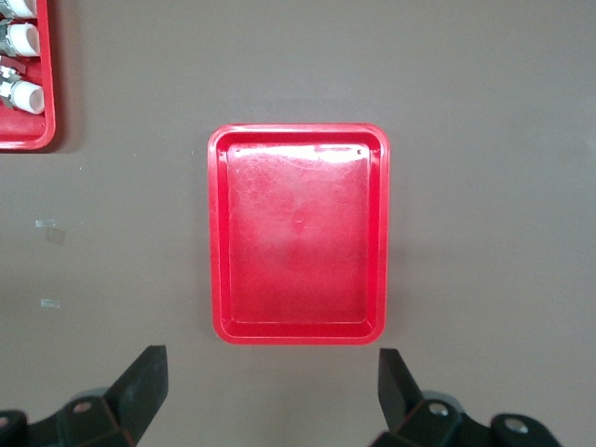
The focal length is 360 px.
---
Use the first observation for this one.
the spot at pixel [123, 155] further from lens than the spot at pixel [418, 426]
Yes
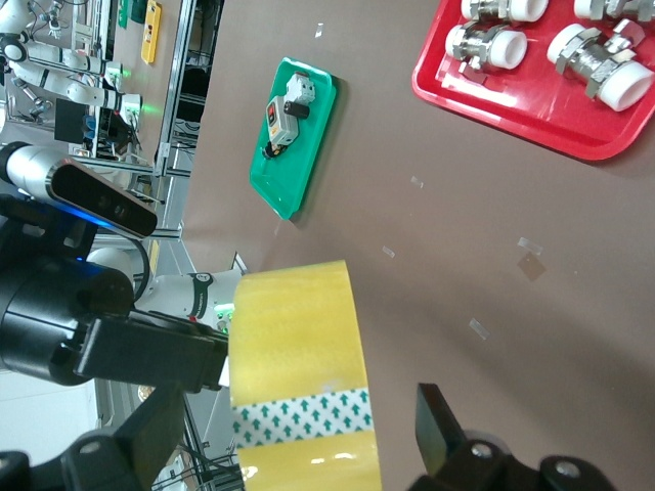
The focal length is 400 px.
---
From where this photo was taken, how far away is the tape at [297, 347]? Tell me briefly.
The camera is 18.4 cm from the tape at [297, 347].
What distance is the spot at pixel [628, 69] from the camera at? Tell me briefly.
37.0 cm.
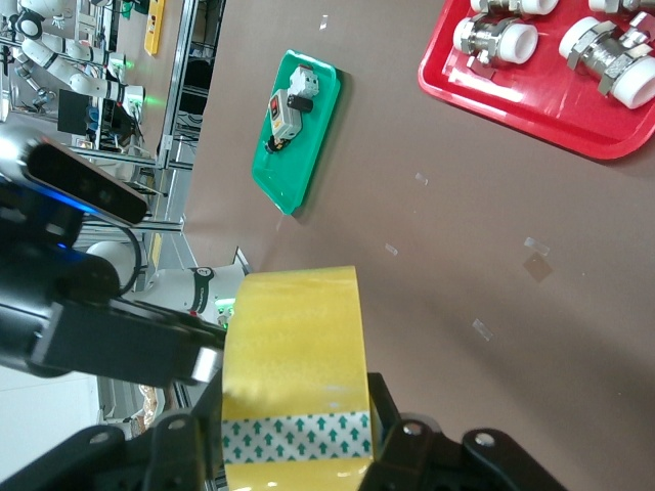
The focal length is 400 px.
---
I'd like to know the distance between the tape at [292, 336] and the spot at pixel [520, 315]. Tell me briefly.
That's roughly 43.3 cm.
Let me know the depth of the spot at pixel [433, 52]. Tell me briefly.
Roughly 57.5 cm.
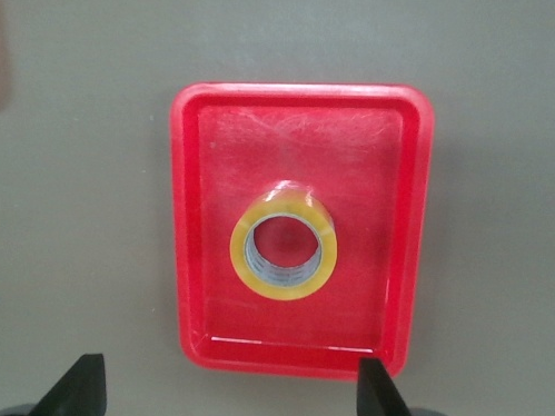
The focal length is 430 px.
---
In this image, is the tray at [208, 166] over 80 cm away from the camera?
No
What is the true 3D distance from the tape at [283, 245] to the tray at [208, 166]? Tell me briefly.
Best guess: 12.4 cm.
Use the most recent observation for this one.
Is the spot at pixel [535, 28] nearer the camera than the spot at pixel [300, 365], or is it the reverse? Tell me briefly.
It looks like the spot at pixel [535, 28] is nearer.
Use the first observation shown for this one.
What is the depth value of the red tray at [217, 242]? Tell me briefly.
Depth: 53.8 cm.
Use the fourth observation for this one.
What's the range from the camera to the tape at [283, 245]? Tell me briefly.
About 49.9 cm.
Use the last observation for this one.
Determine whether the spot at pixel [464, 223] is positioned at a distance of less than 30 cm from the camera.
No
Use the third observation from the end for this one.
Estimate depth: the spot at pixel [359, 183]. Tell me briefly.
Close to 75.5 cm.
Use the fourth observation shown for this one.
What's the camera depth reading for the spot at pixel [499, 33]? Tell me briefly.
Estimated at 42.2 cm.
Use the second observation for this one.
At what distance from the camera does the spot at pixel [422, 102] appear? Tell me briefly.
Estimated at 63.2 cm.
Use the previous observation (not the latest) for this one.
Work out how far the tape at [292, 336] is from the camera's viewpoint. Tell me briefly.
Estimated at 13.5 cm.
